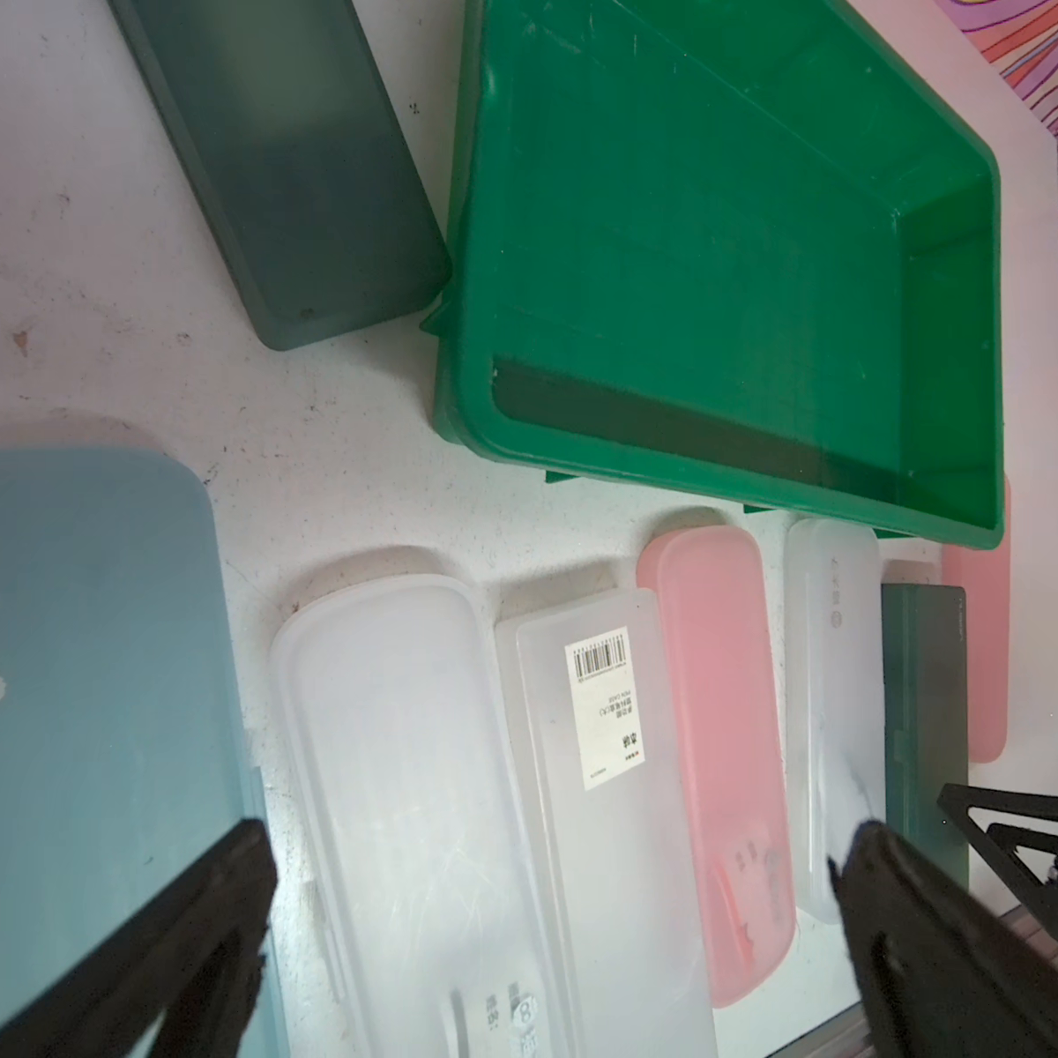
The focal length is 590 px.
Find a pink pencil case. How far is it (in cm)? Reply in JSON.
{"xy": [703, 567], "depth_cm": 29.1}
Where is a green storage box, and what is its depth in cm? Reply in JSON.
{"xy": [714, 317], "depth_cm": 32.0}
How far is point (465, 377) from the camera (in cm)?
17.7
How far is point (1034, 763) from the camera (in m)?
0.53
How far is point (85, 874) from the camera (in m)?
0.16
